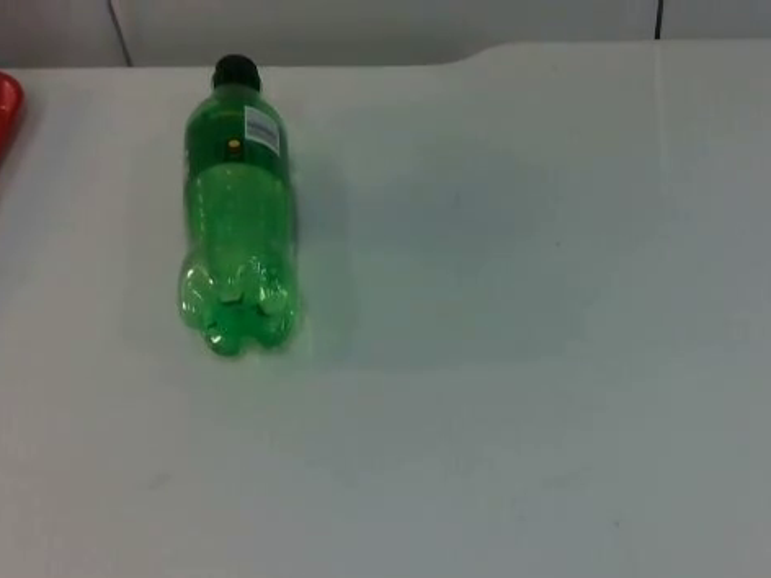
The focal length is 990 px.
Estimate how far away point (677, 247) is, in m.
0.591
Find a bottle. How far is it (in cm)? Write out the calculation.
Location: (239, 293)
Edge pixels: (185, 205), (293, 205)
Size in the image = 293 - 185 = 108 px
True size ~ 6.0 cm
Depth = focal length * true size / size in the image = 990 * 6.0 / 108 = 55.0 cm
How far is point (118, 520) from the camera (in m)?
0.481
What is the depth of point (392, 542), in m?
0.466
